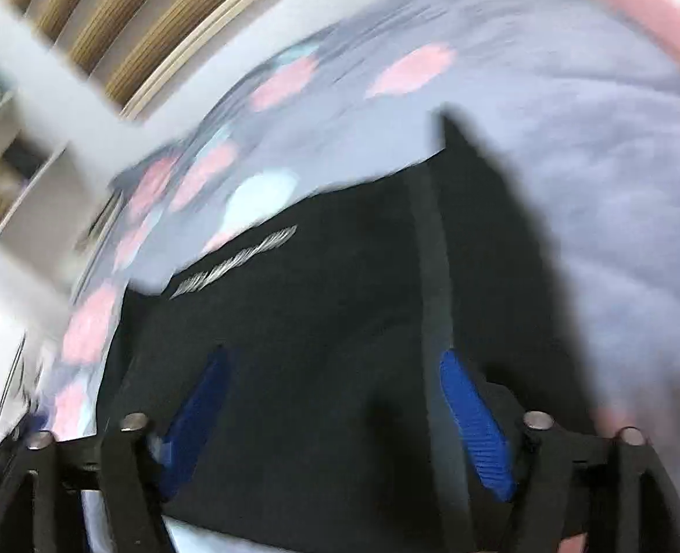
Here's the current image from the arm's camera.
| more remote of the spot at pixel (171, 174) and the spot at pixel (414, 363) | the spot at pixel (171, 174) |
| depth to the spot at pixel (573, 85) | 262 mm |
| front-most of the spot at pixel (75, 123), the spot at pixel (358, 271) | the spot at pixel (358, 271) |
